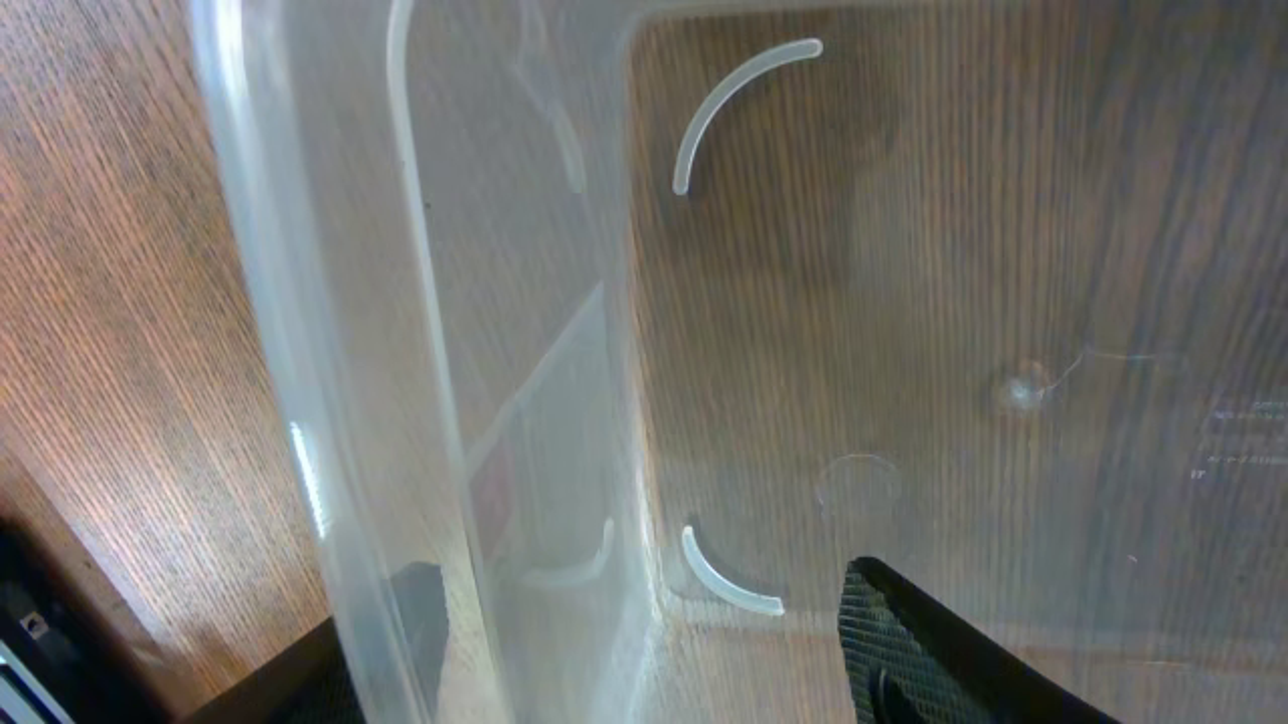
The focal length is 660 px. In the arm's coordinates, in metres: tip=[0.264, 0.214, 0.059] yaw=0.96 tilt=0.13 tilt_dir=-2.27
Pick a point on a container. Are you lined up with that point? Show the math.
Container: at (767, 290)
Going straight down, the gripper lands at: (679, 379)
Error right in the image ≈ 0.019 m
Error up in the image ≈ 0.024 m
Image right, in the arm's axes = (cos(yaw), sin(yaw)) = (cos(0.96), sin(0.96)) = (0.574, 0.819)
Image up, in the arm's axes = (-sin(yaw), cos(yaw)) = (-0.819, 0.574)
Move = error right · image right + error up · image up = 0.019 · (0.574, 0.819) + 0.024 · (-0.819, 0.574) = (-0.009, 0.029) m
New position = tip + move = (0.264, 0.214) + (-0.009, 0.029) = (0.255, 0.243) m
Length of the move = √((-0.009)² + 0.029²) = 0.030 m
Lined up (within 0.02 m)? 0.030 ≥ 0.02, so no
